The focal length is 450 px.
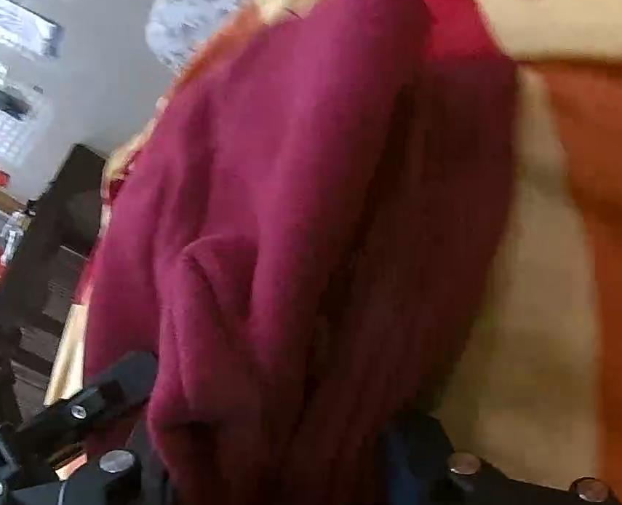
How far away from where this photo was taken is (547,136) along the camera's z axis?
0.140 m

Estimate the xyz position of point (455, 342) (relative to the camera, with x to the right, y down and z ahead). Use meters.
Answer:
(0.046, 0.028, 0.134)

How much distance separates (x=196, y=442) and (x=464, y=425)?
8.3 cm

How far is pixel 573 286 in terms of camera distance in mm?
119

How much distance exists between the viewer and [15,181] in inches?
84.34

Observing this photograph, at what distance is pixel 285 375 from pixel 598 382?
0.087m

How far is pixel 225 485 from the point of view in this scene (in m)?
0.084

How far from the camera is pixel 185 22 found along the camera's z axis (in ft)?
3.077

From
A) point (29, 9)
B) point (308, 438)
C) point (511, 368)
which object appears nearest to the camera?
point (308, 438)

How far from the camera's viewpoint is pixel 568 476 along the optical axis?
0.096 m

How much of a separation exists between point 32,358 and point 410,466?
8.222 ft

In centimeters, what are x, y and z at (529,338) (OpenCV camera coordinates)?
(6.6, 2.5, 12.2)

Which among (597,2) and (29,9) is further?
(29,9)

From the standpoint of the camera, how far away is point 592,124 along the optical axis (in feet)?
0.420

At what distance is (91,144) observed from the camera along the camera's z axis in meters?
1.806

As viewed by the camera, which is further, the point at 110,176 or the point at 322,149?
the point at 110,176

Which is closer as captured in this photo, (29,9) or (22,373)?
(29,9)

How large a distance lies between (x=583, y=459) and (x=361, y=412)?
0.065 m

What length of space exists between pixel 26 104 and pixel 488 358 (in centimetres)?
212.3

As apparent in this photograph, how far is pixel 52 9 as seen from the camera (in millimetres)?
1227

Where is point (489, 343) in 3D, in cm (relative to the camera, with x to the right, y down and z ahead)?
(5.6, 2.8, 13.0)

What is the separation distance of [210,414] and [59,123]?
206.6 centimetres

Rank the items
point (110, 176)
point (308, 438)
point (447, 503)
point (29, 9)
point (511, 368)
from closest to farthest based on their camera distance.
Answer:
point (447, 503) < point (308, 438) < point (511, 368) < point (110, 176) < point (29, 9)
